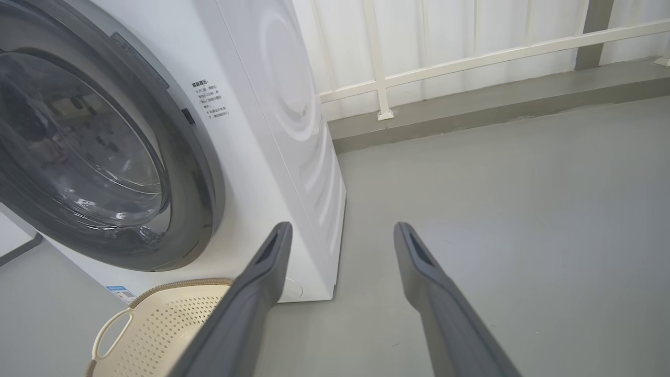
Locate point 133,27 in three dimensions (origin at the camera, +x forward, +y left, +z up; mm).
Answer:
(285, 236, 188)

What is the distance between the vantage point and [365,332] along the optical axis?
477mm

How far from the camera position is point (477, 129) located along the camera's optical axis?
105.2 centimetres

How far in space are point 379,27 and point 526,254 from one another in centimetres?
95.3

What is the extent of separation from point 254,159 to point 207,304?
1.231 ft

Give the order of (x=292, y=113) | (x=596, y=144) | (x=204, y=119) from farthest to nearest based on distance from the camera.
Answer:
(x=596, y=144), (x=292, y=113), (x=204, y=119)

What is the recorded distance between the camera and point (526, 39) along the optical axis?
0.99 m

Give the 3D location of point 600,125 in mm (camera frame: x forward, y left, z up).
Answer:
(833, -902, 215)

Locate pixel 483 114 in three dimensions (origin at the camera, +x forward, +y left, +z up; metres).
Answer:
(1.035, -0.605, 0.302)

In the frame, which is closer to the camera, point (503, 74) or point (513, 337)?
point (513, 337)

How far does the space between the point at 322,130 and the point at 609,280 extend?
65.6 centimetres

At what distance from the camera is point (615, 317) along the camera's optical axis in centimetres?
37.9

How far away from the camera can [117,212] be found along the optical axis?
0.43 metres

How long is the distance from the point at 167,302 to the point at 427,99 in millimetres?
1258

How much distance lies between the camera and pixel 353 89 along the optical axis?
1100 millimetres

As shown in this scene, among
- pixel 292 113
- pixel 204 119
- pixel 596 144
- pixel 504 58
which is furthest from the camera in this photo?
pixel 504 58

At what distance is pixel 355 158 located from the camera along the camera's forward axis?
3.667 ft

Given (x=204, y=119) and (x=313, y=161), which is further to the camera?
(x=313, y=161)

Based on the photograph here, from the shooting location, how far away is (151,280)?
564 millimetres

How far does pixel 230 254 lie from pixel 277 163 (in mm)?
215

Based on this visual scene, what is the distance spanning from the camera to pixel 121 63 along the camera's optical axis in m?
0.27

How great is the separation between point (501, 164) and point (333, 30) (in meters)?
0.81

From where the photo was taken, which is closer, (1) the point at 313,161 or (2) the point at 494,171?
(1) the point at 313,161
